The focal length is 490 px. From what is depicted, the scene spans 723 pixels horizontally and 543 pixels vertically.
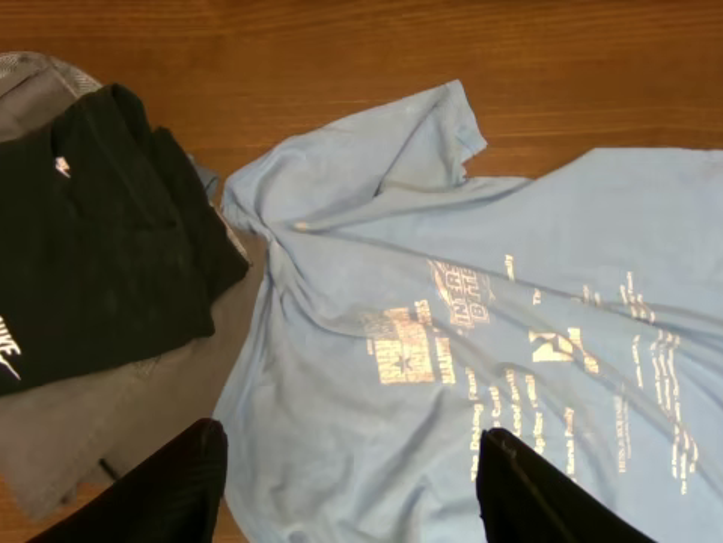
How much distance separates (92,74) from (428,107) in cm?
32.8

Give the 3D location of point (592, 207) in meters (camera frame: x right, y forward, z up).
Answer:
(0.236, 0.501, 0.065)

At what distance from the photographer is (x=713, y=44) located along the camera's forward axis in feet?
1.815

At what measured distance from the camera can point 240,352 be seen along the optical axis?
41.3 cm

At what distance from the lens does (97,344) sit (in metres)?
0.307

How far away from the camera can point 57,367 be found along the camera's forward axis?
0.995 ft

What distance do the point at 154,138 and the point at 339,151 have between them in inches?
7.34

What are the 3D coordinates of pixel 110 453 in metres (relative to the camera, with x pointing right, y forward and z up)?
(-0.180, 0.346, -0.130)

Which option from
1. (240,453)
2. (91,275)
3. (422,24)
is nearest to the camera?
(91,275)

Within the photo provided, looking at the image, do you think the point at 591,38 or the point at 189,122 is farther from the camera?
the point at 591,38

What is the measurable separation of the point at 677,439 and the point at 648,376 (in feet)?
0.212

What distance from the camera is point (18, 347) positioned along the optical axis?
11.62 inches

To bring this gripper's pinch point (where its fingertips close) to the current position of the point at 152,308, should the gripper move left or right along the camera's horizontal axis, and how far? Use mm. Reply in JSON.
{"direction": "left", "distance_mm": 132}

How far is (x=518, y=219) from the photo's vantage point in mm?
489

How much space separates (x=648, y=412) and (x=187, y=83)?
0.548m

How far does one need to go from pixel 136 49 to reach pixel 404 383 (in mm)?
412

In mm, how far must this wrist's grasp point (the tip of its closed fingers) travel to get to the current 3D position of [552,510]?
42

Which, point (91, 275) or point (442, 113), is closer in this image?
point (91, 275)

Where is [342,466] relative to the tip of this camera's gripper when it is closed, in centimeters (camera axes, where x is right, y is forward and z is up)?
(-1.5, 33.5, -13.8)

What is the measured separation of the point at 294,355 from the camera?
0.441m

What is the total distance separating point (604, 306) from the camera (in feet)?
1.595

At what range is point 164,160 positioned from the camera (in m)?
0.335

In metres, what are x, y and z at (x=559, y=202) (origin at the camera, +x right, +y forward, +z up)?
(0.201, 0.497, 0.069)

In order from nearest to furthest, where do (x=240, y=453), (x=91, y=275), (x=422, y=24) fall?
1. (x=91, y=275)
2. (x=240, y=453)
3. (x=422, y=24)

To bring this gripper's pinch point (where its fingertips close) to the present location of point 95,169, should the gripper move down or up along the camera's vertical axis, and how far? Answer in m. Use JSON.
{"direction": "up", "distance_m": 0.099}

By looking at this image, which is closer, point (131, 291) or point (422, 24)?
point (131, 291)

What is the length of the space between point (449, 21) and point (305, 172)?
0.230 m
